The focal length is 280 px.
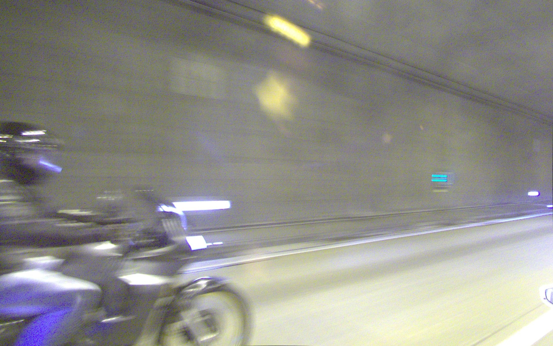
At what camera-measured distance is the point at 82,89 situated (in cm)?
513

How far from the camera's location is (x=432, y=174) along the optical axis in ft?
36.7

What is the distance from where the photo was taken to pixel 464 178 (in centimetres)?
1253

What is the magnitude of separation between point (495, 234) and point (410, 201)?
335 centimetres

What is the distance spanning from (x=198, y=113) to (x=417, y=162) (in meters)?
8.28

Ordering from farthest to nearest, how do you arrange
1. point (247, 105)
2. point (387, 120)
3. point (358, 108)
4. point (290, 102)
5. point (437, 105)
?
point (437, 105), point (387, 120), point (358, 108), point (290, 102), point (247, 105)

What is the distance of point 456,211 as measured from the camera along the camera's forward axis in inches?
429

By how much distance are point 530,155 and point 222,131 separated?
63.4 feet

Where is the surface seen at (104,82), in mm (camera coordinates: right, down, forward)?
(-3264, -1672, 5303)

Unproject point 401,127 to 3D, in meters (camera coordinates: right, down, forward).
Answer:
(4.33, -1.59, 9.96)

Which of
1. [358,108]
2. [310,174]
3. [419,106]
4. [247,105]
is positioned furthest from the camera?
[419,106]

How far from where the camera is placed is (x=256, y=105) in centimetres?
692

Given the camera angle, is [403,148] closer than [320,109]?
No

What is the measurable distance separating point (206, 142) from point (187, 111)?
74 cm

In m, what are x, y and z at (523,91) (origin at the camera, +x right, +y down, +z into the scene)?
(11.27, -3.69, 13.07)

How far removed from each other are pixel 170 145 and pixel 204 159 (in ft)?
2.54

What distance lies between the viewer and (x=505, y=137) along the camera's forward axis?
14692mm

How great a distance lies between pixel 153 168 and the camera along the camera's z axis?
5.85 m

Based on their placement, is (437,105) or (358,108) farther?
(437,105)

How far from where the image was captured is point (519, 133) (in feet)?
51.5

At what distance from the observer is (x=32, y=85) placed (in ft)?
15.6

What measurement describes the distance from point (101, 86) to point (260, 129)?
3.38m

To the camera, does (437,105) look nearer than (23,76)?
No
